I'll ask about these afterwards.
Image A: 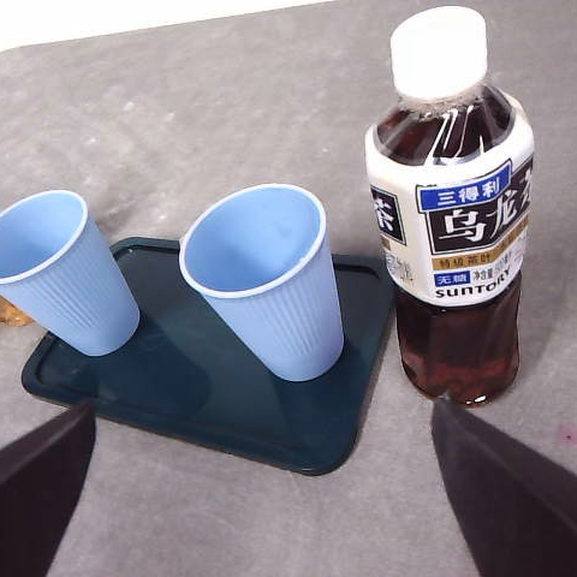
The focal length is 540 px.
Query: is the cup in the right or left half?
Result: left
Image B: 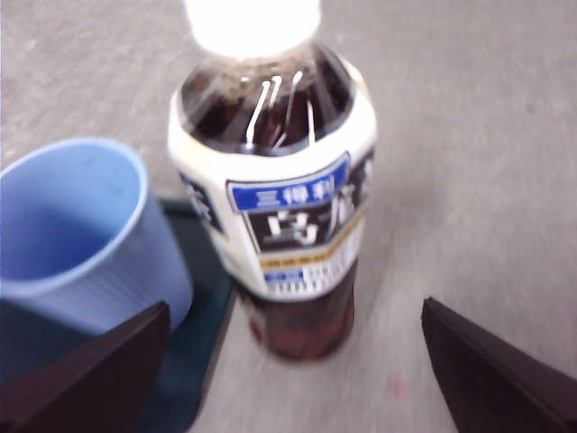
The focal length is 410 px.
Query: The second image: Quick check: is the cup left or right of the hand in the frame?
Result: left
